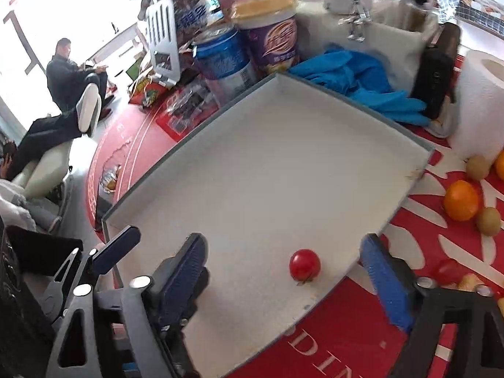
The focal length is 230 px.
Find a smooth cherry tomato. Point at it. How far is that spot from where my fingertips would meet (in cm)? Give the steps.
Where the fingertips would meet: pixel (284, 236), depth ≈ 12.9 cm
Smooth cherry tomato: pixel (305, 265), depth ≈ 14.3 cm
Ahead = object depth - fingertip depth = 14.3 - 12.9 = 1.4 cm
Right of the fingertips ≈ 1.4 cm
Down from the fingertips ≈ 2.5 cm
Distance = √(ahead² + right² + down²) = √(1.4² + 1.4² + 2.5²) = 3.2 cm
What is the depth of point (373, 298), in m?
0.140
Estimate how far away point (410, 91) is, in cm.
20.9
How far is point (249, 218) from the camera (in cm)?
19.6
